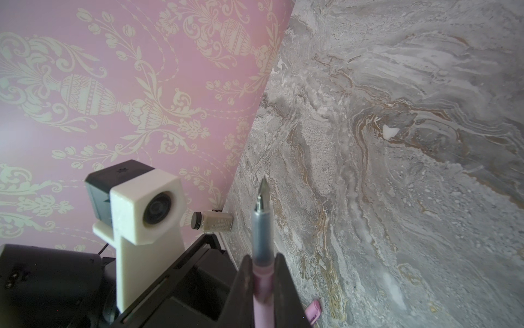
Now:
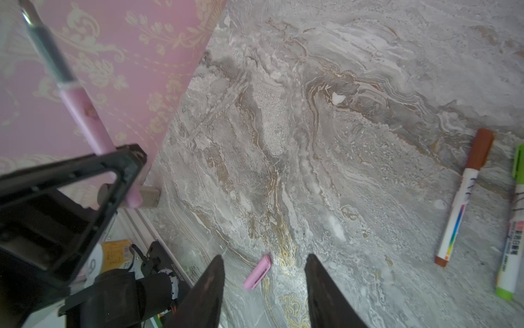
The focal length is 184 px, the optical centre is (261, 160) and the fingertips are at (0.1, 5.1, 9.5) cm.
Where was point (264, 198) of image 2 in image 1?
[313, 238]
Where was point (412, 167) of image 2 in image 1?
[505, 227]
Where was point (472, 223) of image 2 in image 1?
out of view
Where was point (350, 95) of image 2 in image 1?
[405, 127]
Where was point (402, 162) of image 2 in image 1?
[487, 218]
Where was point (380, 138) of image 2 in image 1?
[450, 181]
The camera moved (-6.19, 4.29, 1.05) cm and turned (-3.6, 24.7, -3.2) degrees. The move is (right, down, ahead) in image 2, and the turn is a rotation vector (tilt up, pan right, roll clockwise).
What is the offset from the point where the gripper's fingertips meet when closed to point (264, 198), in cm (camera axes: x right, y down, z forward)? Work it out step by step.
Same point in image 1: (313, 238)
Lens distortion: small
Without the rotation = (313, 238) rotated by (3.6, -24.7, 3.2) degrees = (228, 224)
Parallax in x = 228 - 264 = -36 px
Pixels from centre = 228 - 261 = -33 px
Depth = (focal length × move right - pixels from centre × move ahead) / parallax = (184 × (-6.19) - (-33) × 1.05) / (-36) = (-1138.96 - (-34.65)) / (-36) = -1104.31 / (-36) = 30.7 cm
Right of the camera ≈ 0.4 cm
Down from the camera ≈ 5.8 cm
From the fingertips = (right, down, depth) - fingertips = (0.4, 5.8, 30.7) - (0.1, 5.1, 9.5) = (0.3, 0.7, 21.2) cm
Between the fingers? no
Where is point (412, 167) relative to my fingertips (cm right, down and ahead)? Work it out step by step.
Same point in image 1: (505, 227)
Lens distortion: small
Without the rotation = (505, 227) rotated by (3.6, -24.7, 3.2) degrees = (356, 203)
Parallax in x = 356 - 412 = -56 px
Pixels from centre = 356 - 261 = 95 px
Depth = (focal length × move right - pixels from centre × move ahead) / parallax = (184 × (-6.19) - 95 × 1.05) / (-56) = (-1138.96 - 99.75) / (-56) = -1238.71 / (-56) = 22.1 cm
Right of the camera = (x - centre x) × depth / focal length = (412 - 261) × 22.1 / 184 = 18.1 cm
Down from the camera = (y - centre y) × depth / focal length = (167 - 160) × 22.1 / 184 = 0.8 cm
From the fingertips = (right, down, depth) - fingertips = (18.1, 0.8, 22.1) - (0.1, 5.1, 9.5) = (18.0, -4.3, 12.6) cm
Between the fingers? no
